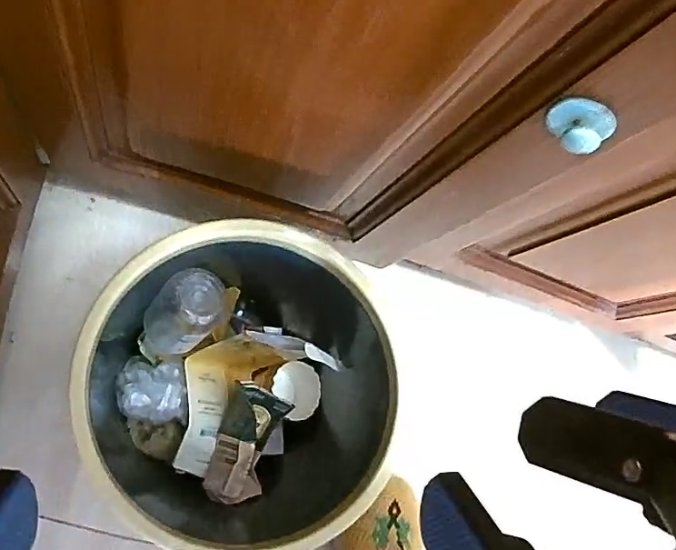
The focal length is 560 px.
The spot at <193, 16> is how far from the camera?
0.262 m
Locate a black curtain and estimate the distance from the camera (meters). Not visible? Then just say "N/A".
N/A
